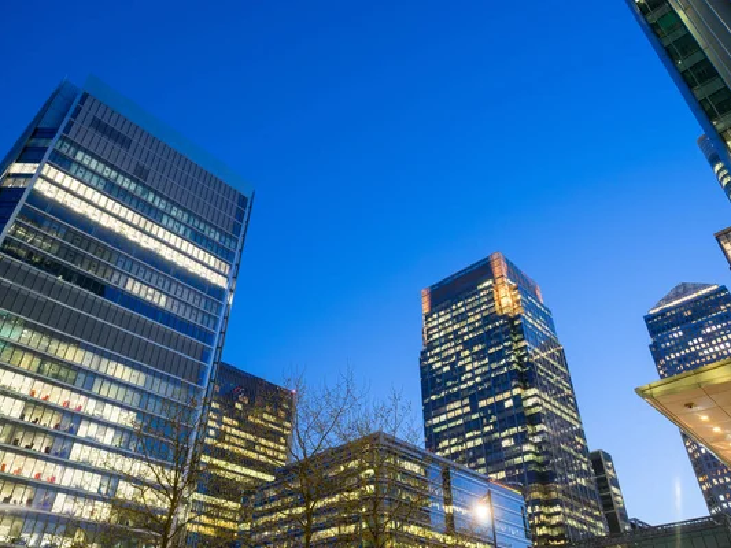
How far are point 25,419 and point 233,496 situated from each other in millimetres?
65225

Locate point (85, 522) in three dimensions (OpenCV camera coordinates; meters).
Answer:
(-40.04, 35.69, 71.13)

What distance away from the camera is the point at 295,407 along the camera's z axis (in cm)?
2533

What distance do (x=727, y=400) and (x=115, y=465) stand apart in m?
86.3

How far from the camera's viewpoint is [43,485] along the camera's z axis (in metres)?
70.0

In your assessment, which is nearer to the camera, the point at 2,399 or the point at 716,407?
the point at 716,407

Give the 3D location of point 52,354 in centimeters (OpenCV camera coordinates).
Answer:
(-4948, 1271, 7877)

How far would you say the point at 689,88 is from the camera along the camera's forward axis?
38793 mm

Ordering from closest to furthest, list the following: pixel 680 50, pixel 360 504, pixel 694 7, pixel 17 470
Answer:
pixel 360 504 → pixel 694 7 → pixel 680 50 → pixel 17 470

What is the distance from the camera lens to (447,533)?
2603 centimetres

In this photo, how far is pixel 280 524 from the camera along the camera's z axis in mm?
27297

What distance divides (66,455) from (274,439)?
66.6 meters

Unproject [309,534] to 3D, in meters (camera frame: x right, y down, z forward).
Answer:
(-2.36, 11.07, 20.76)

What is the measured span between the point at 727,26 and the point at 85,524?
3475 inches

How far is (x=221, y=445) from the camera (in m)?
26.7

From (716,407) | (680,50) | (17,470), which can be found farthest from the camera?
(17,470)

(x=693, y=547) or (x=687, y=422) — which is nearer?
(x=687, y=422)

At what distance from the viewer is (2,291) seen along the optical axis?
76690 millimetres

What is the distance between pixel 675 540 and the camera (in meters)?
76.5

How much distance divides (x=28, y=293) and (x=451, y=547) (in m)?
80.9

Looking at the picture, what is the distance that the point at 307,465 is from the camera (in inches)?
892

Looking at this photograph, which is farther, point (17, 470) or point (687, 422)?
point (17, 470)

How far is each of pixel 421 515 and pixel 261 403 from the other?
13433 millimetres
